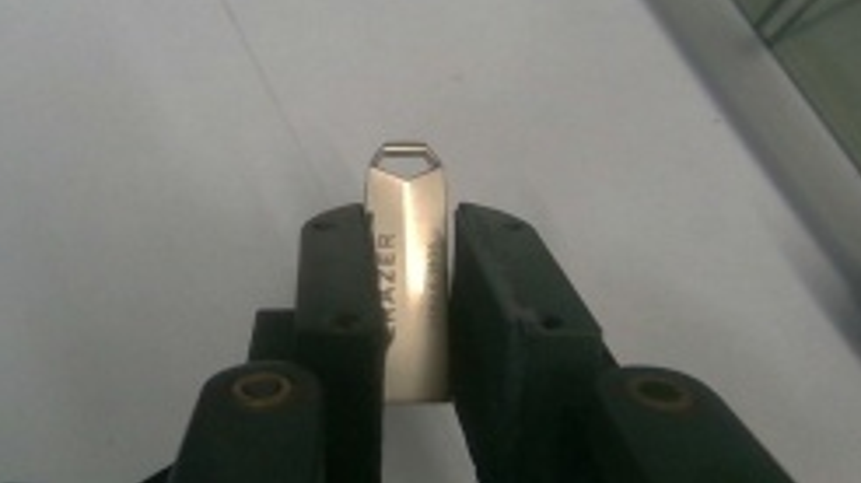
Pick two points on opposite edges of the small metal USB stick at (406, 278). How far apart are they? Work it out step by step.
True span ≈ 3.2 cm
Edges: (406, 145), (406, 400)
Span in the image = 400 − 145 = 255 px
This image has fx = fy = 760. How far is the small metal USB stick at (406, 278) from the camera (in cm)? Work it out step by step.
Depth = focal length × true span ÷ span in the image = 760 × 3.2 ÷ 255 = 9.5 cm
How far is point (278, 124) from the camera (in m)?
0.152
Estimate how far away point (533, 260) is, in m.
0.087
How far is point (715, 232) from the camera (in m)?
0.139
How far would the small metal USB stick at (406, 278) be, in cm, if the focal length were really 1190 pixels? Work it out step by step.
Depth = focal length × true span ÷ span in the image = 1190 × 3.2 ÷ 255 = 14.9 cm
